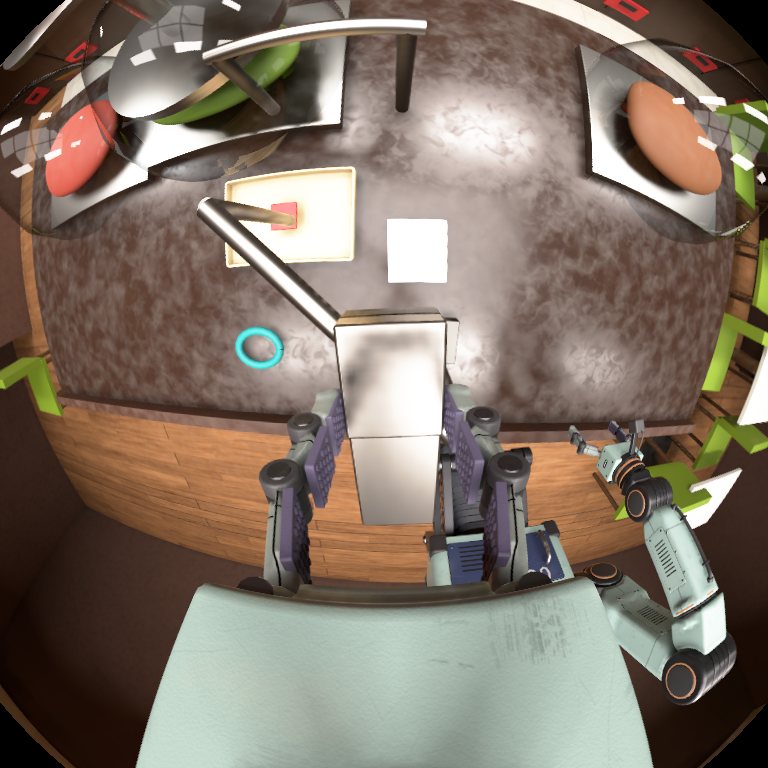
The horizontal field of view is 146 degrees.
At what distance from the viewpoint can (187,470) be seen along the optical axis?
76.59 inches

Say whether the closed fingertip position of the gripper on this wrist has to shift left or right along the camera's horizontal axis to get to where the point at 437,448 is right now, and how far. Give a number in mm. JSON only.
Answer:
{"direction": "right", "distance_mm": 25}

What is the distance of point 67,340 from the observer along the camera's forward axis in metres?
0.61

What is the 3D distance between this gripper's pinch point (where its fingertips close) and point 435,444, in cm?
3.5

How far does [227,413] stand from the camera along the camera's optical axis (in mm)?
680

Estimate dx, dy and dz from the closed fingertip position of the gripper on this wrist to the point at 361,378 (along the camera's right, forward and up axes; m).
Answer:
(-0.015, -0.002, 0.021)

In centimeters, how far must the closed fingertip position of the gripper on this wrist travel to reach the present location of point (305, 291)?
12.8

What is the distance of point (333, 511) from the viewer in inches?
79.86

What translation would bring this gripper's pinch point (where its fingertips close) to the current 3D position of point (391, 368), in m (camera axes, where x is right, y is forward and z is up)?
(-0.001, -0.004, 0.025)

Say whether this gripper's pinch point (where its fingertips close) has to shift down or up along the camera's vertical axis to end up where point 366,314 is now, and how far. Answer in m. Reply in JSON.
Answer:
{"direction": "up", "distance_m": 0.052}

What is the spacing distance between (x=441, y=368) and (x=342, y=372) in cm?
4.5

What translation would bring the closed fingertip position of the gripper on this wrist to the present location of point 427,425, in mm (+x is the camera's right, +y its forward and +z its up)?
(17, 9, -2)

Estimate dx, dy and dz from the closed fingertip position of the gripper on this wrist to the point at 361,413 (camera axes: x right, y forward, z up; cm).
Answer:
(-1.6, 0.6, 0.4)

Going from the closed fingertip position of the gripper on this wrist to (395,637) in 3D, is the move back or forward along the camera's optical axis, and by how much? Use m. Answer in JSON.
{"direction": "back", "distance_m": 0.104}

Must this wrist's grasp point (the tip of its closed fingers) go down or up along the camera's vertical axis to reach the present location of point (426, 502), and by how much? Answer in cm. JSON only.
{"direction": "down", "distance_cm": 5.7}

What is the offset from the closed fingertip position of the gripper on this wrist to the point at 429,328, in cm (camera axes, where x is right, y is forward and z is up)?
(1.5, -1.3, 4.2)

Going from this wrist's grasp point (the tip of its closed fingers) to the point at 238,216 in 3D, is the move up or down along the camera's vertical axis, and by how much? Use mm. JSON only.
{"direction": "up", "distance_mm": 176}

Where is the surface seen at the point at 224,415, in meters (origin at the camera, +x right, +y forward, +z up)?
(-0.395, 0.671, -0.078)

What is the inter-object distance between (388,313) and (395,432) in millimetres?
59
